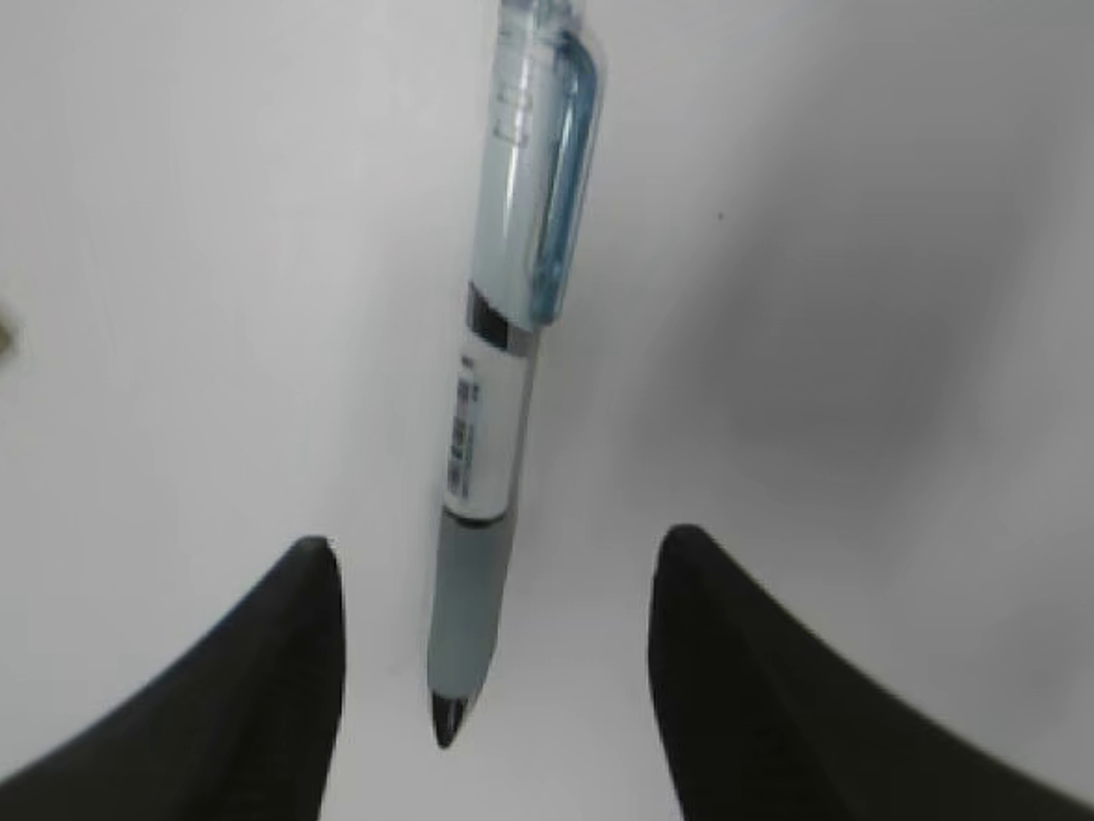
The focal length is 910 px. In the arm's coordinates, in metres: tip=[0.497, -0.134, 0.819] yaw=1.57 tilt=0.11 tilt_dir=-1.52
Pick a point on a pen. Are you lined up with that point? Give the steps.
Pen: pixel (547, 82)
Spot straight below the gripper: (519, 461)
Error right in the picture ~ 0.002 m
Error up in the picture ~ 0.062 m
Picture right, in the arm's axes = (cos(yaw), sin(yaw)) = (cos(1.57), sin(1.57)) = (0.001, 1.000)
Picture up, in the arm's axes = (-sin(yaw), cos(yaw)) = (-1.000, 0.001)
Move = error right * picture right + error up * picture up = 0.002 * (0.001, 1.000) + 0.062 * (-1.000, 0.001) = (-0.062, 0.002) m
Goal = tip + move = (0.497, -0.134) + (-0.062, 0.002) = (0.435, -0.132) m
Distance to move = sqrt((-0.062)**2 + 0.002**2) = 0.062 m
Lined up (within 0.02 m)? 0.062 >= 0.02, so no
